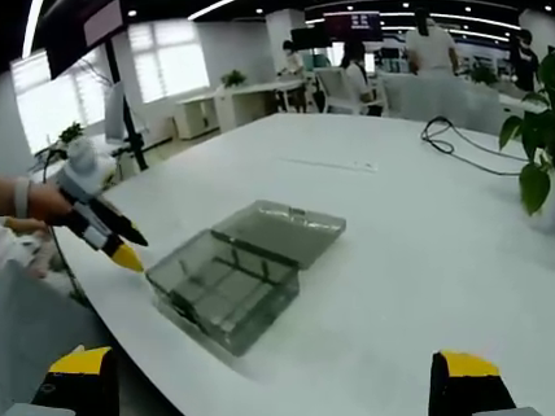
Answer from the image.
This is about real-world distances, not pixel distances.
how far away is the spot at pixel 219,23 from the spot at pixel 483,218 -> ~255.0 inches
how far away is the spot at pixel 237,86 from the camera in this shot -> ~168.4 inches
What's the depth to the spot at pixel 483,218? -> ~14.9 inches
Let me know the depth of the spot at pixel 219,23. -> ~199.2 inches
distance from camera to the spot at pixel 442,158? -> ~24.6 inches
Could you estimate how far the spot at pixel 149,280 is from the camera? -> ~11.8 inches
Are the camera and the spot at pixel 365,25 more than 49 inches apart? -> yes
